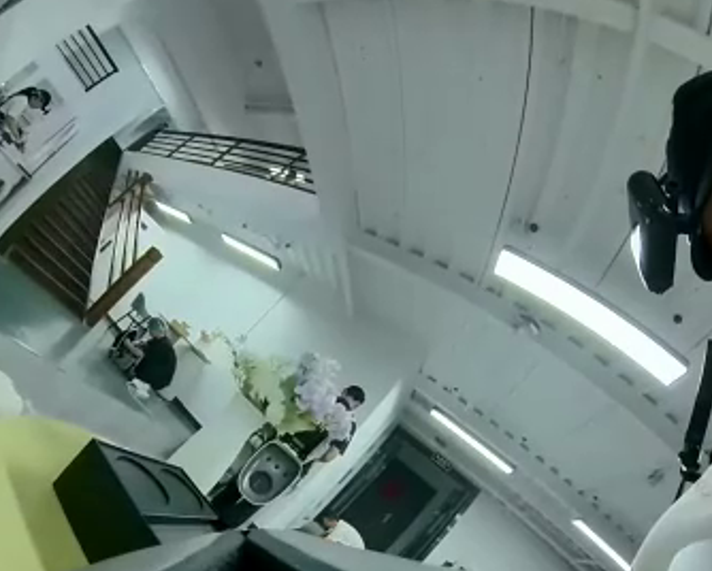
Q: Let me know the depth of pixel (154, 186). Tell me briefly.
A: Depth: 17.0 feet.
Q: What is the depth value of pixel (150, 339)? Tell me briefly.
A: Roughly 9.8 feet.
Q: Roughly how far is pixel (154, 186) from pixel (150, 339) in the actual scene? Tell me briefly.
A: approx 11.6 feet
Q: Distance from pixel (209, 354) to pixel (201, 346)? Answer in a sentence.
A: It's about 0.6 feet.
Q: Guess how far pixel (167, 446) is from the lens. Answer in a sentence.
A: The camera is 7.8 feet from pixel (167, 446).
